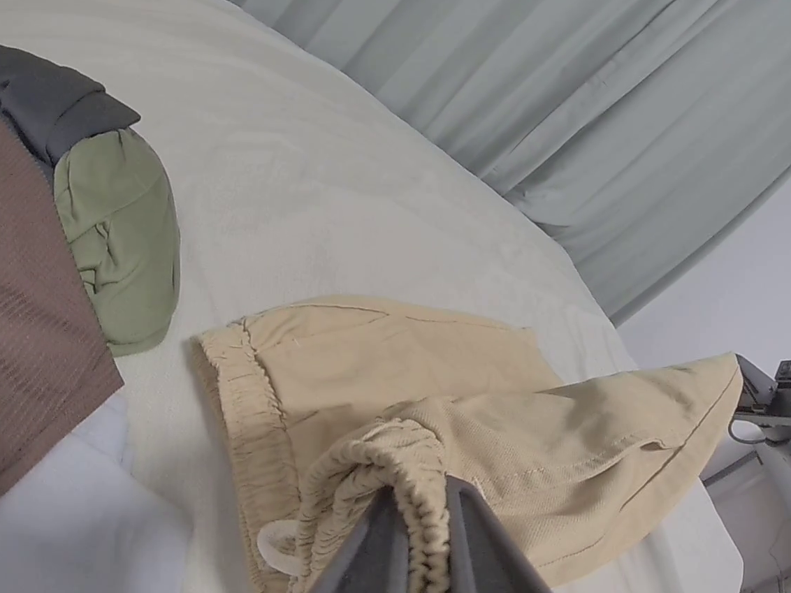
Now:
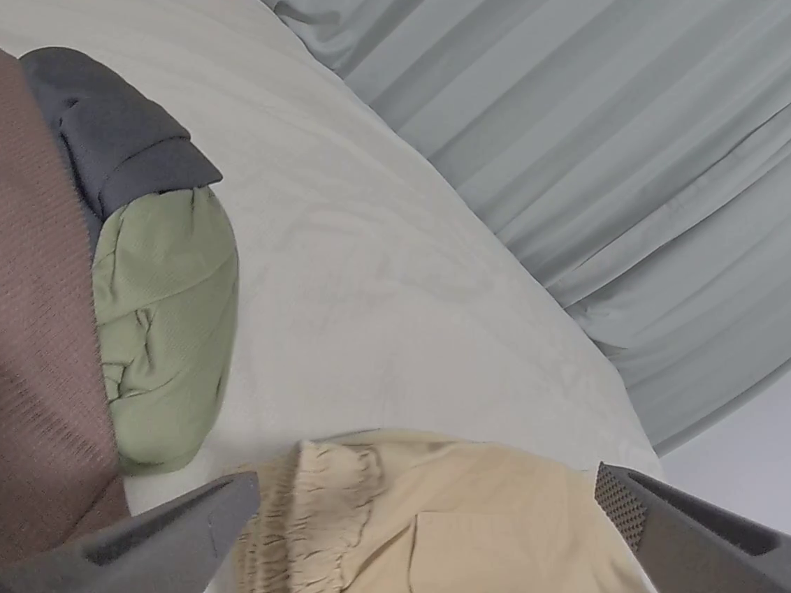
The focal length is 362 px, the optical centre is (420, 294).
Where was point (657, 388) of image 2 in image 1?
[605, 261]
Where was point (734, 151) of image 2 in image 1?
[652, 24]
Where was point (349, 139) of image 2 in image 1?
[255, 63]
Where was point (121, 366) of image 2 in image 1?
[93, 269]
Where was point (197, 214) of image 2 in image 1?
[126, 147]
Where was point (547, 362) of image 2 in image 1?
[484, 242]
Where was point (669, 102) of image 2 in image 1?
out of view
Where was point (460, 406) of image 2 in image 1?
[394, 278]
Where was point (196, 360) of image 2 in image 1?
[150, 256]
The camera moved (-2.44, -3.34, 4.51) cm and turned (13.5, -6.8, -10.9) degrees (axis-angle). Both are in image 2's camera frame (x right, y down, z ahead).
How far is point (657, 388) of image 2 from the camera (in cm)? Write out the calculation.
In image 1: (605, 261)
Lens distortion: too large to triangulate
Depth ≈ 152.9 cm
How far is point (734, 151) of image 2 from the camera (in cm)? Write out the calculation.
In image 1: (652, 24)
Lens distortion: too large to triangulate
Depth ≈ 93.0 cm
